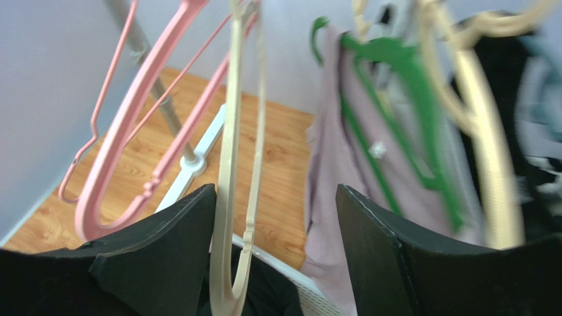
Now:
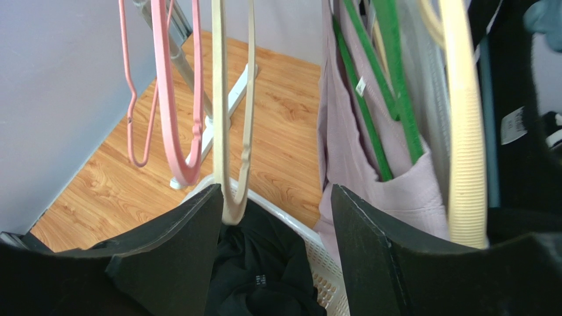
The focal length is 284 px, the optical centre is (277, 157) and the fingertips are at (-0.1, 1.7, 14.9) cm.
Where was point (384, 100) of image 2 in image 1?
[413, 170]
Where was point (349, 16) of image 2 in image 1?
[362, 84]
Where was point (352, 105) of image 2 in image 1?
[356, 160]
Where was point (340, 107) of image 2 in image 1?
[339, 159]
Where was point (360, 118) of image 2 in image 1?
[366, 174]
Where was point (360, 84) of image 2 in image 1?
[377, 148]
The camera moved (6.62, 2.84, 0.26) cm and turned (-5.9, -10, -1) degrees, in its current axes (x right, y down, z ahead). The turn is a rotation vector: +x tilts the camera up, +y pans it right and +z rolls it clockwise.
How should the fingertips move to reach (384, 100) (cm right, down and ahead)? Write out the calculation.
Same point in image 1: (413, 170)
Lens distortion: small
With the camera's turn undone = (413, 170) rotated by (5.9, 10, 1) degrees = (480, 144)
Disparity in x = 480 - 384 = 96 px
Pixels from centre = 480 - 277 = 203 px
Depth = (focal length × move right - pixels from centre × move ahead) / disparity = (284 × 6.62 - 203 × 0.26) / 96 = (1880.08 - 52.78) / 96 = 1827.3 / 96 = 19.0 cm
Right of the camera = (x - centre x) × depth / focal length = (384 - 277) × 19.0 / 284 = 7.2 cm
Down from the camera = (y - centre y) × depth / focal length = (100 - 157) × 19.0 / 284 = -3.8 cm
From the fingertips = (right, down, depth) - fingertips = (7.2, -3.8, 19.0) - (-0.1, 1.7, 14.9) = (7.3, -5.5, 4.1) cm
If I closed now, would that point be between the fingertips? no
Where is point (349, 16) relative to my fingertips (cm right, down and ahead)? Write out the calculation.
Same point in image 1: (362, 84)
Lens distortion: small
With the camera's turn undone = (362, 84) rotated by (5.9, 10, 1) degrees = (425, 47)
Disparity in x = 425 - 349 = 76 px
Pixels from centre = 425 - 277 = 148 px
Depth = (focal length × move right - pixels from centre × move ahead) / disparity = (284 × 6.62 - 148 × 0.26) / 76 = (1880.08 - 38.48) / 76 = 1841.6 / 76 = 24.2 cm
Right of the camera = (x - centre x) × depth / focal length = (349 - 277) × 24.2 / 284 = 6.1 cm
Down from the camera = (y - centre y) × depth / focal length = (16 - 157) × 24.2 / 284 = -12.0 cm
From the fingertips = (right, down, depth) - fingertips = (6.1, -12.0, 24.2) - (-0.1, 1.7, 14.9) = (6.2, -13.7, 9.3) cm
If I closed now, would that point be between the fingertips? no
